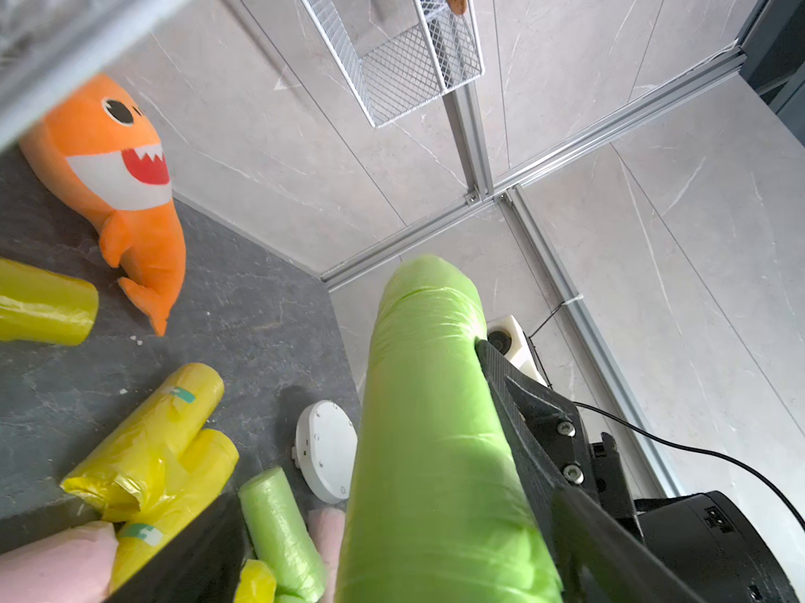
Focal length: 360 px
What is the distance that the fingertips are from the green roll at pixel x=282, y=543 (cm)? Leave out the unit.
35.6
Advance the TCP 2 cm along its approach direction: would it remain short of the pink roll at pixel x=16, y=599? Answer yes or no.
Yes
Do we move right or left to line up with the pink roll at pixel x=16, y=599?
left
Which way, and how far, should the hand shift sideways to be centered on the yellow roll at pixel x=131, y=471 (cm)? Leave out the unit. Count right as positive.
-19.2
